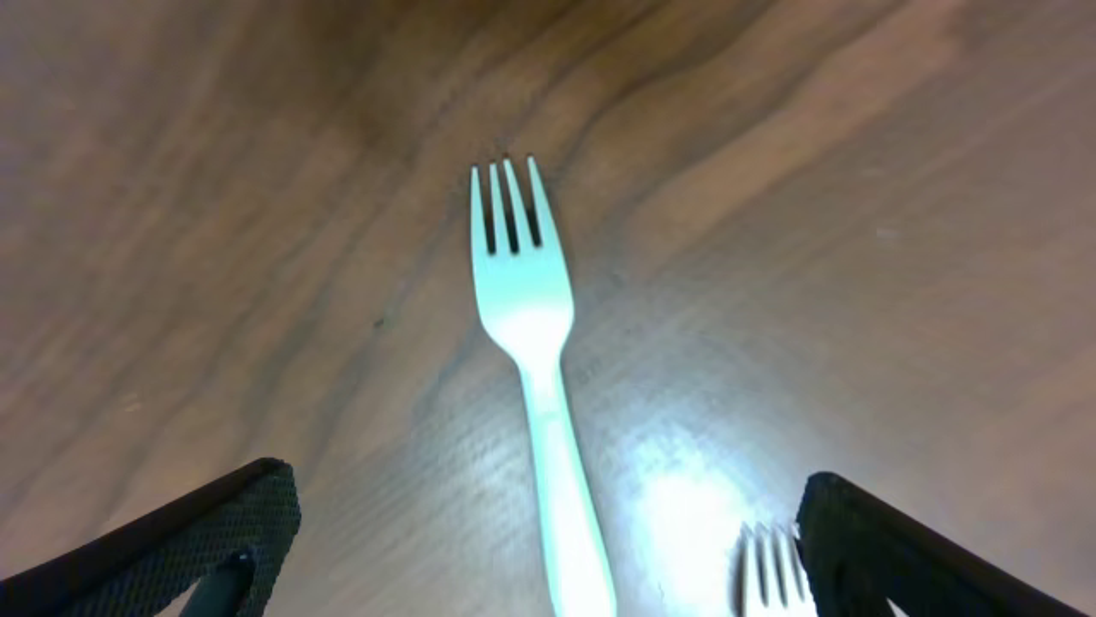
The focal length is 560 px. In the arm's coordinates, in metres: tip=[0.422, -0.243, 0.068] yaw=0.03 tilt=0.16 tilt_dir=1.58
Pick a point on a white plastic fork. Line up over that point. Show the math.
White plastic fork: pixel (523, 285)
Where the gripper would land: (543, 361)
Error right in the image ≈ -0.006 m
Error up in the image ≈ 0.023 m
Image right, in the arm's axes = (cos(yaw), sin(yaw)) = (cos(0.03), sin(0.03)) = (1.000, 0.030)
Image up, in the arm's axes = (-sin(yaw), cos(yaw)) = (-0.030, 1.000)
Move = error right * image right + error up * image up = -0.006 * (1.000, 0.030) + 0.023 * (-0.030, 1.000) = (-0.007, 0.023) m
Target = tip + move = (0.422, -0.243) + (-0.007, 0.023) = (0.415, -0.220) m
Distance to move = sqrt((-0.007)^2 + 0.023^2) = 0.024 m
Lined up before moving (within 0.02 m)? 0.024 >= 0.02, so no
